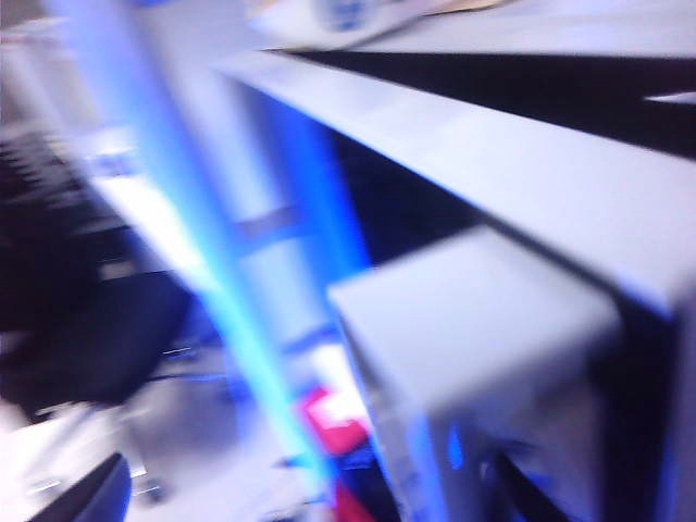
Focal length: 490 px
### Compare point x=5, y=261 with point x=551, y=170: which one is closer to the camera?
point x=551, y=170

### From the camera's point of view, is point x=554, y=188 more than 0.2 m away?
no

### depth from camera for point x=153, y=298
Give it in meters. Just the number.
1.35

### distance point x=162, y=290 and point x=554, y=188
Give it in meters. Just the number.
1.39

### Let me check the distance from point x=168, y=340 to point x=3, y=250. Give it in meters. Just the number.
0.47

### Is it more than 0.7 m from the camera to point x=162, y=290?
yes

